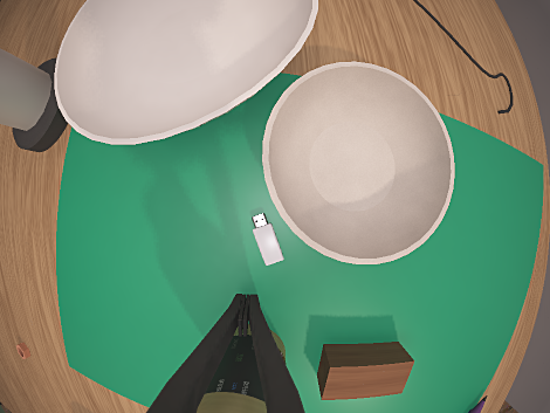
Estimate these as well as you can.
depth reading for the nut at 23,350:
5.9 inches.
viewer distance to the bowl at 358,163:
5.6 inches.
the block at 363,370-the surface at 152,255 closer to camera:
The block at 363,370.
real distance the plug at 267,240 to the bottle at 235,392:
3.3 inches.
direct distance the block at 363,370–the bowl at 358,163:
4.9 inches.
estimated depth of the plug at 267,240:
5.6 inches.
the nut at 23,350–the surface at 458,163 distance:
18.8 inches.
